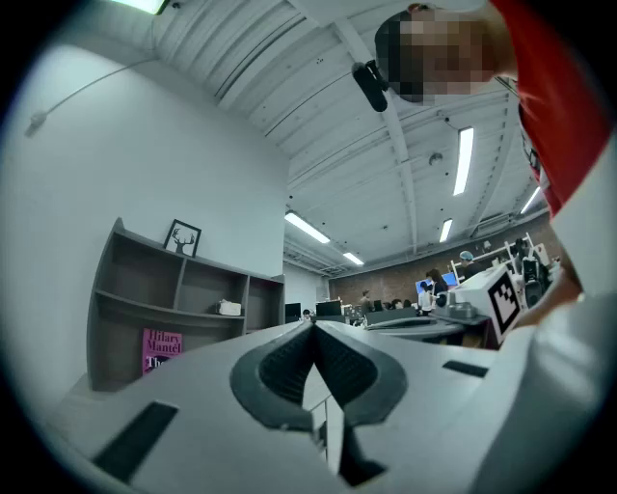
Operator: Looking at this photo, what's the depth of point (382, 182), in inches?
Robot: The depth of point (382, 182) is 83 inches.
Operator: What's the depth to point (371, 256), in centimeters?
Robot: Point (371, 256) is at a depth of 447 centimeters.
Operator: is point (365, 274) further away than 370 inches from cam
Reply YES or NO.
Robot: NO
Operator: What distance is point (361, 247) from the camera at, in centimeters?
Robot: Point (361, 247) appears at a camera distance of 399 centimeters.
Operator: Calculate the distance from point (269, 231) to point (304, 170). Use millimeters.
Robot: The 3D distance between point (269, 231) and point (304, 170) comes to 1319 millimeters.
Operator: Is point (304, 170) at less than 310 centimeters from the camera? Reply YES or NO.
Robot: YES
